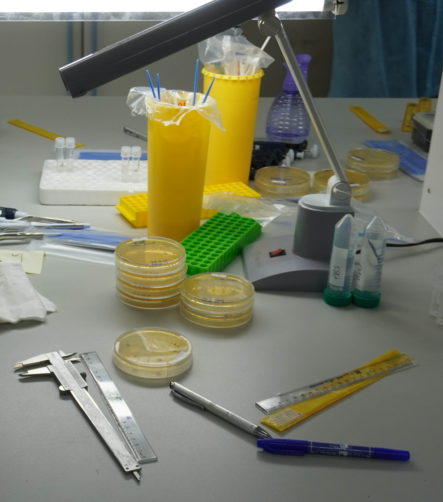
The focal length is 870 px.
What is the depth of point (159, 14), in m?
1.126
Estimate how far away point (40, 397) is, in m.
0.899
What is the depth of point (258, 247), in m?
1.191
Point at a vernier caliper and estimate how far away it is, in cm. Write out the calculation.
Location: (82, 399)
Endpoints: (42, 354), (139, 480)
Apparent size = sqrt((139 - 42)^2 + (480 - 354)^2) = 159 px
Real size: about 16.6 cm
Depth = focal length * real size / apparent size = 870 * 16.6 / 159 = 90.8 cm
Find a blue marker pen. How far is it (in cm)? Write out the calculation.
Location: (329, 450)
Endpoints: (257, 444), (409, 456)
Apparent size = sqrt((409 - 257)^2 + (456 - 444)^2) = 152 px
Real size: about 14.9 cm
Depth = focal length * real size / apparent size = 870 * 14.9 / 152 = 85.3 cm
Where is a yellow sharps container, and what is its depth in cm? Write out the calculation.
Location: (177, 163)
Endpoints: (172, 239), (181, 93)
Apparent size = sqrt((181 - 172)^2 + (239 - 93)^2) = 146 px
Real size: about 19.8 cm
Depth = focal length * real size / apparent size = 870 * 19.8 / 146 = 118.0 cm
